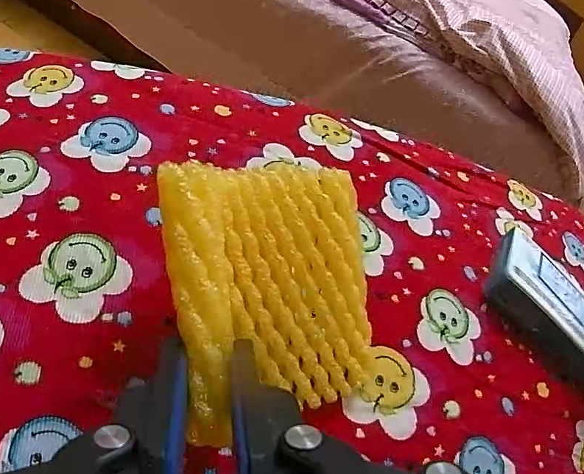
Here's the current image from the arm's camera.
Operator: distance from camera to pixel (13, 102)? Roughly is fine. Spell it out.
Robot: nineteen centimetres
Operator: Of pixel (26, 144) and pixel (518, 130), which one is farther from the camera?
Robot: pixel (518, 130)
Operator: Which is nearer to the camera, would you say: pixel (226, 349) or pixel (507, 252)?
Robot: pixel (226, 349)
